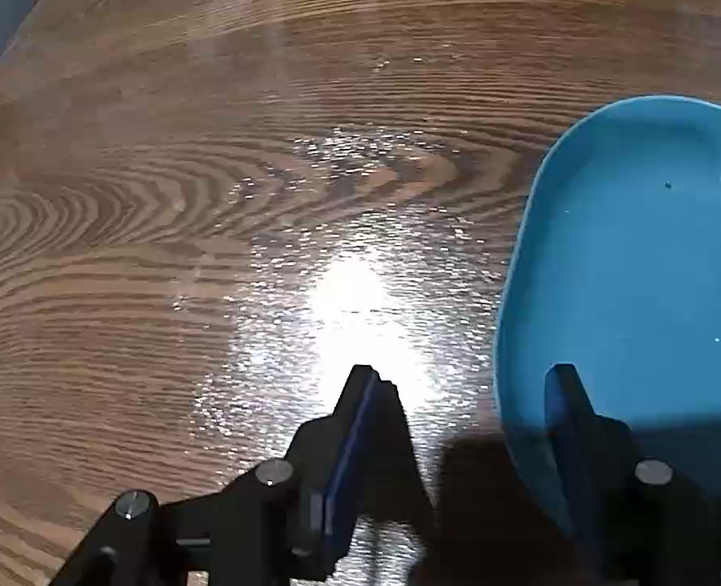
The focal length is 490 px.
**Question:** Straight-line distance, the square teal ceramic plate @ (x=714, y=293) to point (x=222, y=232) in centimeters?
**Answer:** 15.8

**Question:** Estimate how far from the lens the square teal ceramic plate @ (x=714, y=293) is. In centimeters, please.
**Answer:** 11.5

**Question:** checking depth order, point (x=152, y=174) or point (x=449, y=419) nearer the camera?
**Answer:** point (x=449, y=419)

